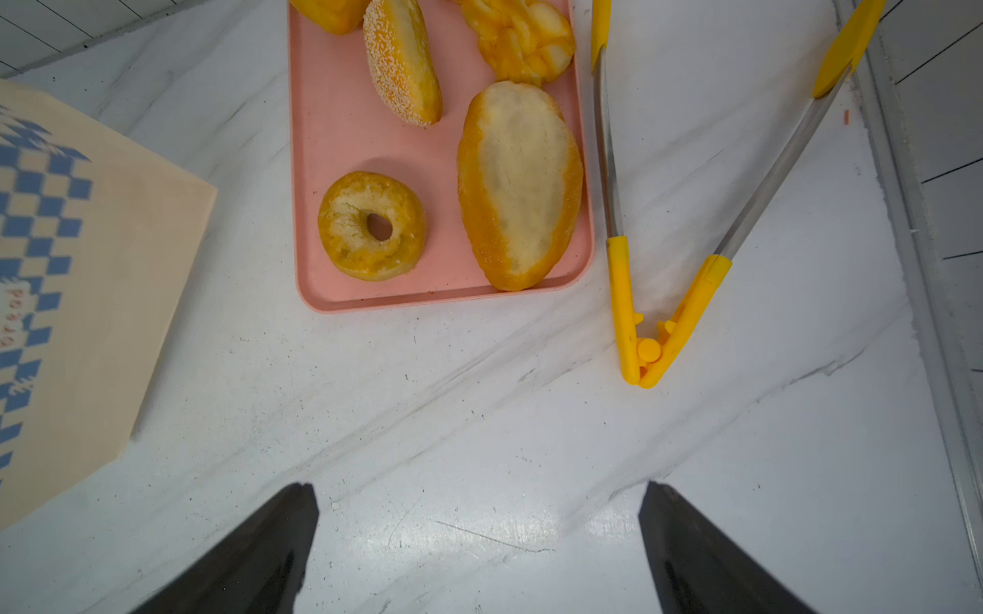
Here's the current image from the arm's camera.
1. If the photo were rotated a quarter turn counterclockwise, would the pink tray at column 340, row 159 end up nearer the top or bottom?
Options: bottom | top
bottom
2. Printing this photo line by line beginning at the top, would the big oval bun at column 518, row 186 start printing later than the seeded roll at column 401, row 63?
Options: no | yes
yes
